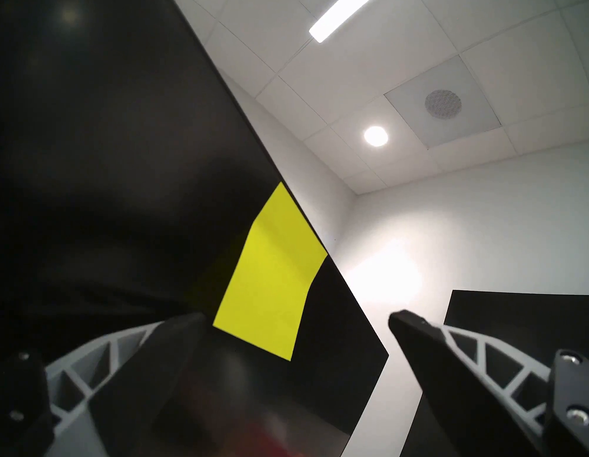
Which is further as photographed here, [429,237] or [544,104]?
[429,237]

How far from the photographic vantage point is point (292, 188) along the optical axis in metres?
2.809

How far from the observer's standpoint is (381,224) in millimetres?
2601

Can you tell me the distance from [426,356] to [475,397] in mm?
22

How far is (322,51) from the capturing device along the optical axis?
194.5 centimetres

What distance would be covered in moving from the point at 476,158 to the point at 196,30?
2458 mm

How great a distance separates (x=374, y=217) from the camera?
2.759m

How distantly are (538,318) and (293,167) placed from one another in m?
2.297

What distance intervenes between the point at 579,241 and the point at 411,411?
1.256 metres

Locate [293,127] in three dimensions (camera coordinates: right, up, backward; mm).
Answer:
(-5, 987, -2783)

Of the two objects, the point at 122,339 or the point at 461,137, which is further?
the point at 461,137

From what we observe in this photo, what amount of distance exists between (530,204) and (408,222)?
91.9cm

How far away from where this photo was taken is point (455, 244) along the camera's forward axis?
72.67 inches

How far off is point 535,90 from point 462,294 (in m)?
1.266

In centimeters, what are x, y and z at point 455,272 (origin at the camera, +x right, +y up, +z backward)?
(101.5, -26.8, -171.4)

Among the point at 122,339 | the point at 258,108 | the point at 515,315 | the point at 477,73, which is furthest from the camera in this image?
the point at 258,108

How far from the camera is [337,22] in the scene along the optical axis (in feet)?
5.074

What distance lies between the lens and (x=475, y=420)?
60mm

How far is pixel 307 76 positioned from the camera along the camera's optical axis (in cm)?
219.1

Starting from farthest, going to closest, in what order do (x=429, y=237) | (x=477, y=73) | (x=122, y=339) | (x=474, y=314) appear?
(x=429, y=237) → (x=477, y=73) → (x=474, y=314) → (x=122, y=339)

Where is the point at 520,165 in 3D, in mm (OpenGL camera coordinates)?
(1550, 443, -1774)

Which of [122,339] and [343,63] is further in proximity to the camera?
[343,63]

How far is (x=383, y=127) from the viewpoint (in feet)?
7.505
